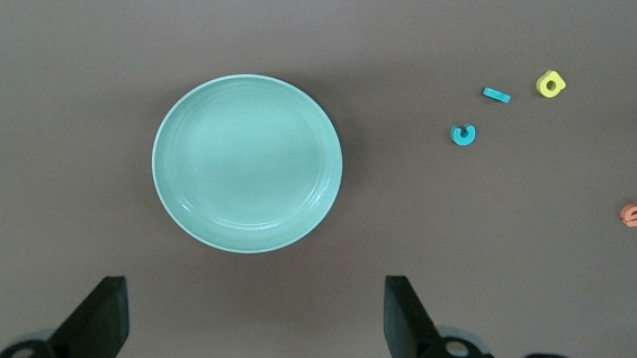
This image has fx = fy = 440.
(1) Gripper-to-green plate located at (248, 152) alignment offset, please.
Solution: Left 3.0 cm, up 0.1 cm.
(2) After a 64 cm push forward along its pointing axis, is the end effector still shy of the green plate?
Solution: No.
